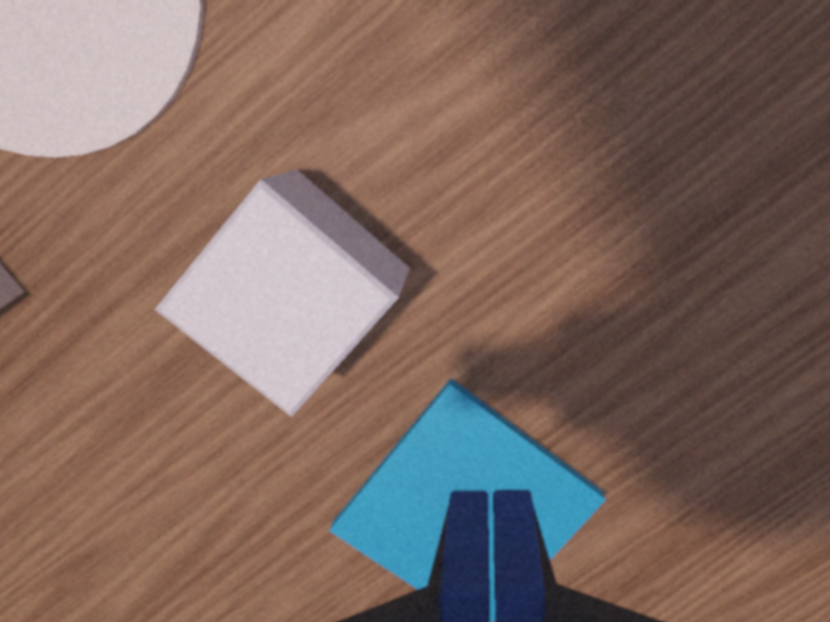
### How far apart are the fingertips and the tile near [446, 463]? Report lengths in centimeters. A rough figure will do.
12 centimeters.

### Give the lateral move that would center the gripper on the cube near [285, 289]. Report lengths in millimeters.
Left by 52 millimeters.

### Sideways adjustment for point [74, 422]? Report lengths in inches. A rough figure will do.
Left by 5 inches.

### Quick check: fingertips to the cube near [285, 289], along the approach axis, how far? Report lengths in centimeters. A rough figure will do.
8 centimeters.

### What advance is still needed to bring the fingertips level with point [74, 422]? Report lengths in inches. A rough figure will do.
5 inches.

